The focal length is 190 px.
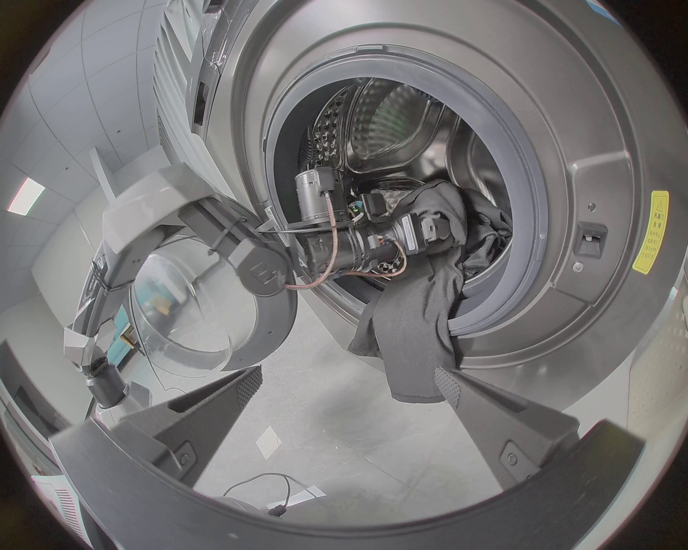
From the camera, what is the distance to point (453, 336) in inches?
8.26

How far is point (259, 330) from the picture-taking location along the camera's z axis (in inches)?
14.33

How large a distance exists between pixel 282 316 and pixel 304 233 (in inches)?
9.58

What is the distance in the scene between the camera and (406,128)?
0.31m

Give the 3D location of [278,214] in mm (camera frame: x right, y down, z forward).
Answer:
(-101, -94, 274)

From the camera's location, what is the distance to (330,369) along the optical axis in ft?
2.00

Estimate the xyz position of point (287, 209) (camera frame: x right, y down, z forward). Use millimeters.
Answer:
(-85, -99, 269)

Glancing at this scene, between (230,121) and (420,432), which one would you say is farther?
(420,432)

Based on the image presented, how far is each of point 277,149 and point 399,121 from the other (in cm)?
28.6

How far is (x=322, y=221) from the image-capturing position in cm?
18.5

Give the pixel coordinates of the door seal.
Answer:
[529,216]

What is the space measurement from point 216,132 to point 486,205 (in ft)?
1.52

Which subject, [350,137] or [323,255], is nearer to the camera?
[323,255]

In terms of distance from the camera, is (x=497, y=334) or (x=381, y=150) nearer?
(x=497, y=334)

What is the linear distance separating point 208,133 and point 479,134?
0.40 m

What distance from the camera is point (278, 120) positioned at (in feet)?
0.48

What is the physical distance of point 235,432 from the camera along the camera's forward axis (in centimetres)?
50.8

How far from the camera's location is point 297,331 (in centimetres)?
85.5
